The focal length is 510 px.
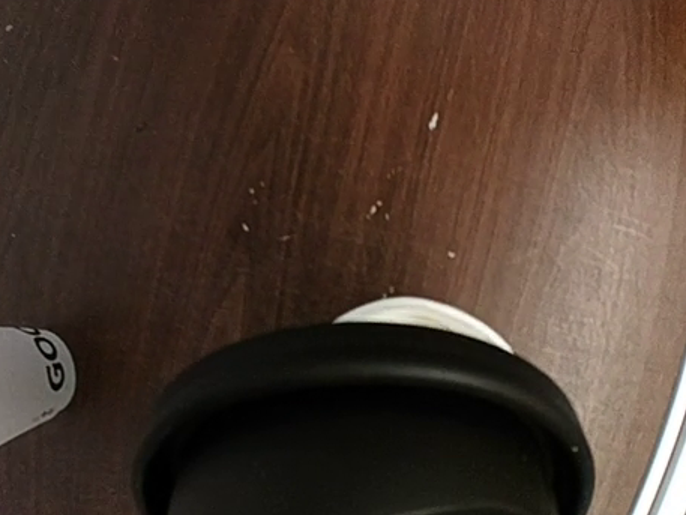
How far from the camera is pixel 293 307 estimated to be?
0.29 m

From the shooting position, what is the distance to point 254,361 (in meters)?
0.07

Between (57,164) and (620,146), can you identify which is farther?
(57,164)

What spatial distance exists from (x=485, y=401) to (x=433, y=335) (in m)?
0.01

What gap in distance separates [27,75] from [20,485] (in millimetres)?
324

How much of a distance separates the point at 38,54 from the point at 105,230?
16.6 centimetres

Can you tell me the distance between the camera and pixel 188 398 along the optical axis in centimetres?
6.9

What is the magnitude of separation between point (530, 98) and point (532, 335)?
0.448 ft

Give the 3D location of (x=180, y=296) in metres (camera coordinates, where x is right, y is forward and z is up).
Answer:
(-0.100, 0.300, -0.023)

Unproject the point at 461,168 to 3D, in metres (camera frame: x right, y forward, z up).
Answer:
(0.066, 0.276, 0.050)

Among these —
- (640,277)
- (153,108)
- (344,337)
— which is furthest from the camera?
(153,108)

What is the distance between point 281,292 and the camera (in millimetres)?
289

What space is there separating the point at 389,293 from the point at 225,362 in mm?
215

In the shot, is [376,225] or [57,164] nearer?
[376,225]

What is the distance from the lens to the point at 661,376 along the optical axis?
25.1 cm

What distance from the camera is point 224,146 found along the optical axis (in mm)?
299

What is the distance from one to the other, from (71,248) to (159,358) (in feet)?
0.33

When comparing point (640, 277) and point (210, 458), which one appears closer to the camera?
point (210, 458)

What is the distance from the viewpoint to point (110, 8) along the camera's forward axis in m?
0.32

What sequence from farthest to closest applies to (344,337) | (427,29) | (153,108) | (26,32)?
(26,32) → (153,108) → (427,29) → (344,337)

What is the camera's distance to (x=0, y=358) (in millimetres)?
241

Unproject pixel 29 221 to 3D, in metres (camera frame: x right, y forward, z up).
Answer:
(-0.229, 0.322, 0.031)

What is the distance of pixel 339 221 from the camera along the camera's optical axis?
285 mm
